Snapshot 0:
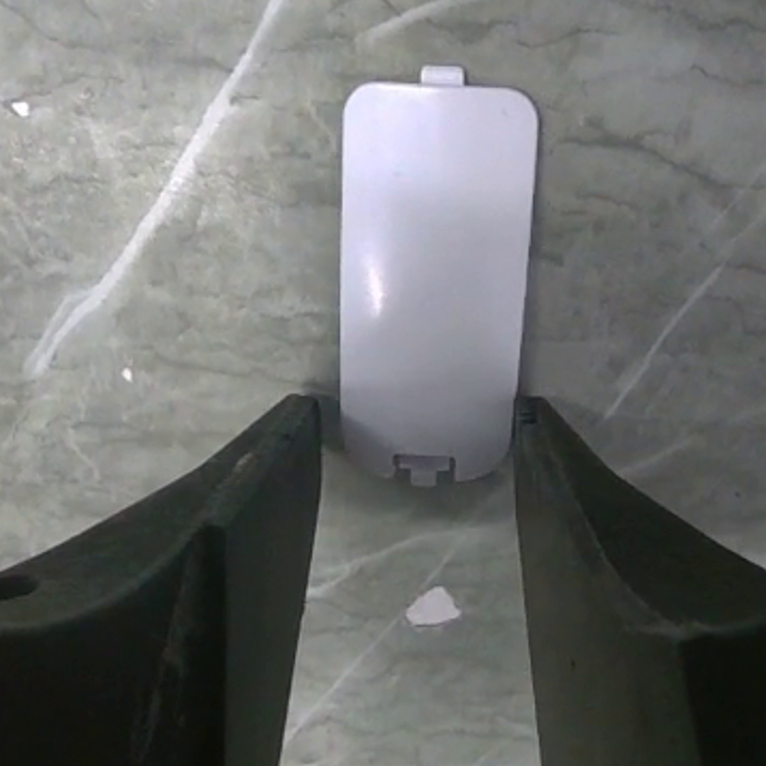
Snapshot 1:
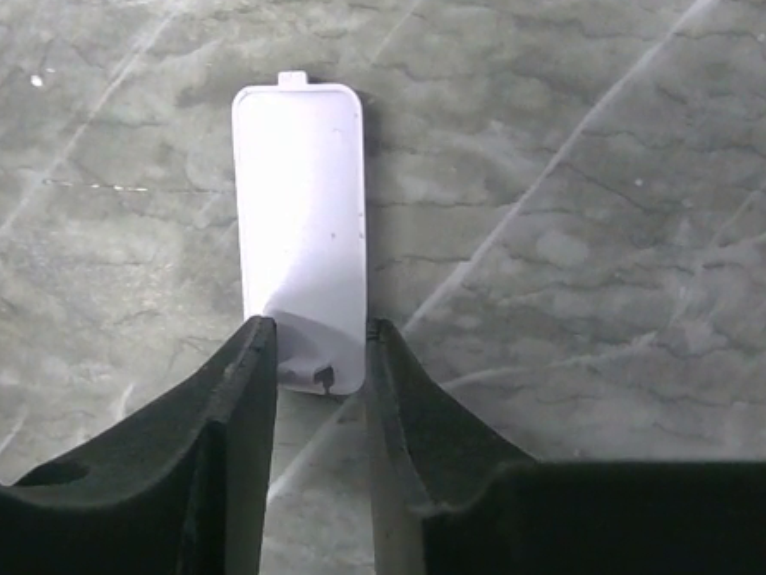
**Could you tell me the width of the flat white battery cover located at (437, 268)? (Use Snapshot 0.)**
Just about 1.1in.

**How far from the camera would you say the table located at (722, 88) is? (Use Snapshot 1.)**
Close to 5.5in.

